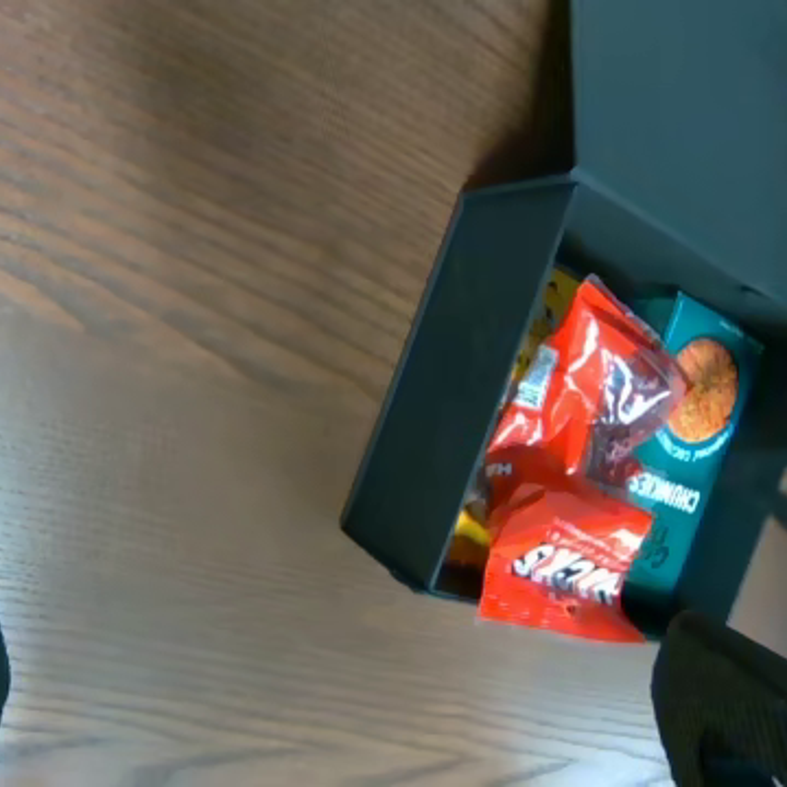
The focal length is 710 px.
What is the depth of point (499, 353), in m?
0.299
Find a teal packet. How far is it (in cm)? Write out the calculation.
Pixel: (680, 455)
Endpoints: (684, 568), (700, 304)
Apparent size = √((700 − 684)² + (568 − 304)²) = 264 px
Actual size ≈ 14.9 cm
Distance = focal length × actual size / apparent size = 710 × 14.9 / 264 = 40.1 cm
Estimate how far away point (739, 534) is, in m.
0.378
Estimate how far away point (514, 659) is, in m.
0.425
